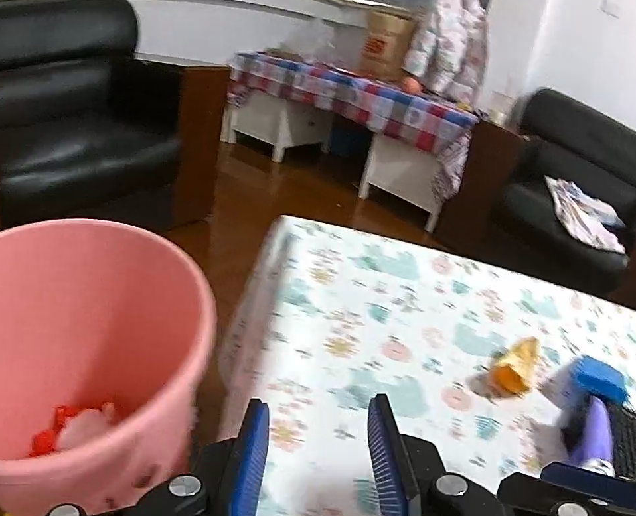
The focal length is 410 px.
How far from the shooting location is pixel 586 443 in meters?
0.21

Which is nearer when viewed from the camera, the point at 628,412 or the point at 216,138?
the point at 628,412

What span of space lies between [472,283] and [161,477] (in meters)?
0.34

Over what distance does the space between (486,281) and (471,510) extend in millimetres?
379

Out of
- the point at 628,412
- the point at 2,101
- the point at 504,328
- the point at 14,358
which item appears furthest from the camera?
the point at 2,101

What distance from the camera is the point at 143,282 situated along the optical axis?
0.980 ft

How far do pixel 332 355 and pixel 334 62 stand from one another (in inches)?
78.34

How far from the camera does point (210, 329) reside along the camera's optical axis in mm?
223

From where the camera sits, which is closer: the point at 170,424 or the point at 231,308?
the point at 170,424

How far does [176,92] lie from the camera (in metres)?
1.06

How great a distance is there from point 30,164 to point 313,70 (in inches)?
52.43

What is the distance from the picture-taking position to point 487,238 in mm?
1481

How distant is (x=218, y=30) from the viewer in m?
1.81

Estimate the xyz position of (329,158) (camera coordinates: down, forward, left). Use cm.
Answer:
(-57.9, 232.0, -6.6)

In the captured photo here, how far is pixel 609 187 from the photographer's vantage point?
1475mm

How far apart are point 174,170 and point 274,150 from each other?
1.02 m

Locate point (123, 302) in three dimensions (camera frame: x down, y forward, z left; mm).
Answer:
(34, 314, 163)

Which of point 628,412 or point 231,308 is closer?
point 628,412

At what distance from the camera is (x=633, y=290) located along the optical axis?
3.733 feet

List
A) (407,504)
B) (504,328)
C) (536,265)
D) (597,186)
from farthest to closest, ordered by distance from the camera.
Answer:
1. (597,186)
2. (536,265)
3. (504,328)
4. (407,504)

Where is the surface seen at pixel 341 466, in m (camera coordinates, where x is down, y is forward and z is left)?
(0.115, 0.206, -0.013)

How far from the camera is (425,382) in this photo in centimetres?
27.9

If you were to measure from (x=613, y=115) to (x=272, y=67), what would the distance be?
172.8 cm
